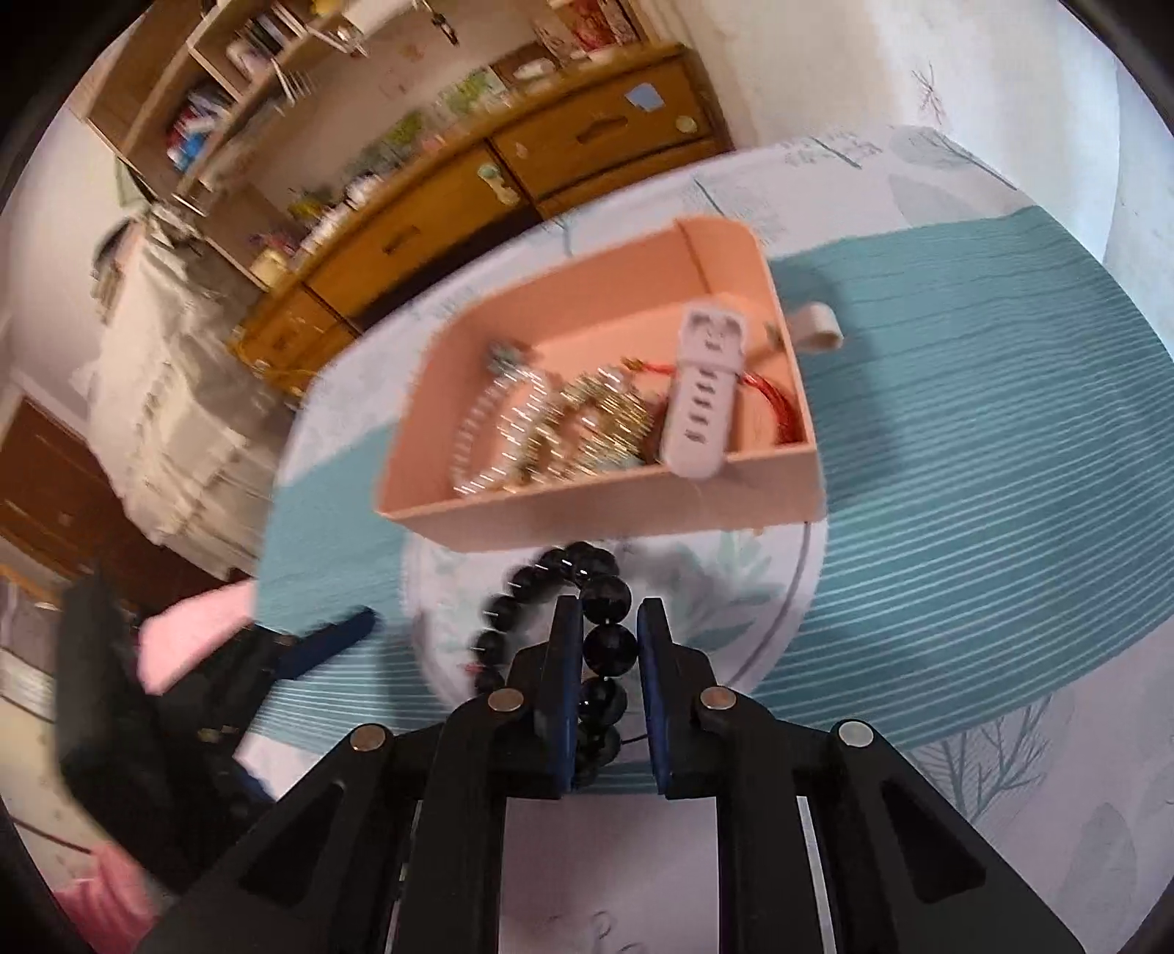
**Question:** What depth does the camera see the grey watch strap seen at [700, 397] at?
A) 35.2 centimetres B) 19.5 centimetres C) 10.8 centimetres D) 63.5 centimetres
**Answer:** C

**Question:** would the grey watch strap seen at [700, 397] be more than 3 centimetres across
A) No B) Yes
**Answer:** A

